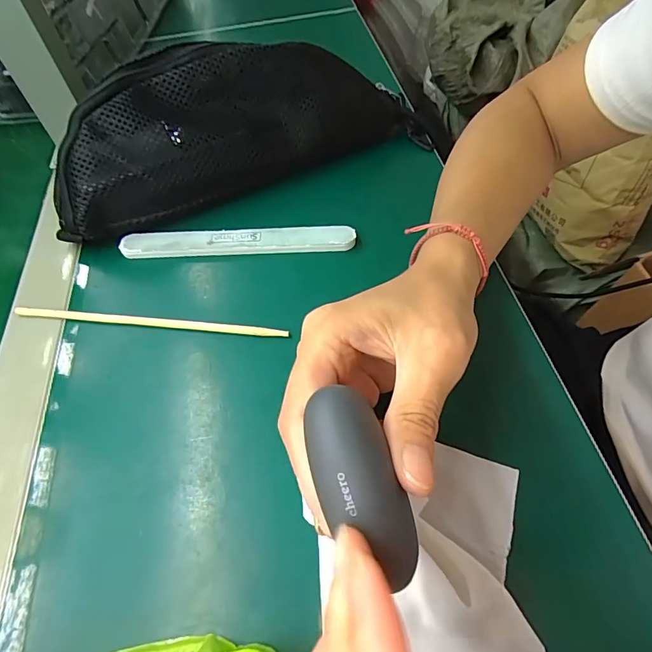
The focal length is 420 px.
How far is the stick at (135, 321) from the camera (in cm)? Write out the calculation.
Opposite edges: (13, 311), (289, 333)
True span: about 18.4 cm
Span in pixels = sqrt((289 - 13)^2 + (333 - 311)^2) = 277 px
Distance = focal length * true span / span in pixels = 420 * 18.4 / 277 = 27.9 cm
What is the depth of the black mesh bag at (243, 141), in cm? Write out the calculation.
Opposite edges: (54, 203), (406, 101)
True span: about 28.7 cm
Span in pixels = sqrt((406 - 54)^2 + (203 - 101)^2) = 366 px
Distance = focal length * true span / span in pixels = 420 * 28.7 / 366 = 32.9 cm
